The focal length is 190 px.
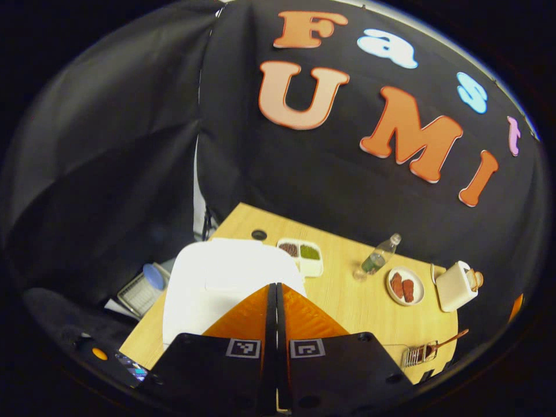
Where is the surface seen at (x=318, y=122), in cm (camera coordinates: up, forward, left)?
(34.8, 58.3, -14.5)

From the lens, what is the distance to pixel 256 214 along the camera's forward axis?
0.774m

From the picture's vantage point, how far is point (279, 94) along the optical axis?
561mm

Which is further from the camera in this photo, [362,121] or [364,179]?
[364,179]

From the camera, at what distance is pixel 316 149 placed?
0.648 metres

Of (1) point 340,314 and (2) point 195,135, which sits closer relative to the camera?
(1) point 340,314

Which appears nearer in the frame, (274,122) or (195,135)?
(274,122)

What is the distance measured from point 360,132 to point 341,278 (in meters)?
0.569

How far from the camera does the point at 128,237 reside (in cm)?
57.4

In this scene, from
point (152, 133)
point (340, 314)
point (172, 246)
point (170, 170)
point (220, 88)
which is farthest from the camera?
point (172, 246)

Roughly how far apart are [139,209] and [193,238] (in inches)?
23.51

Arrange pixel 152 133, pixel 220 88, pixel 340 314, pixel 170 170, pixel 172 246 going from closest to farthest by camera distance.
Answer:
pixel 340 314
pixel 152 133
pixel 220 88
pixel 170 170
pixel 172 246

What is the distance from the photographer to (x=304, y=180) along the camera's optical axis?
742 mm

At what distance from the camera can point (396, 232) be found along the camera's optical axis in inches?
28.18

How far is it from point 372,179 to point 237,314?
693mm

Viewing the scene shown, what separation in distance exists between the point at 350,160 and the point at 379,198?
8.37 inches

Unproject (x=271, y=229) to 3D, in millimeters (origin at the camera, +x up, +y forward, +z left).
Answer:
(-90, 707, 26)

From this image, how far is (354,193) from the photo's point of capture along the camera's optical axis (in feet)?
2.281

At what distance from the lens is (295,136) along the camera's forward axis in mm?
645

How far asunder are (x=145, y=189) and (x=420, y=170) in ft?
3.517

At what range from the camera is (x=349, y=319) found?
0.411 m

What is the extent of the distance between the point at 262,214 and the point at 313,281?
38.3 cm

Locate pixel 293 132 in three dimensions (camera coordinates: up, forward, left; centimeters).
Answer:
(32.2, 63.9, -5.8)
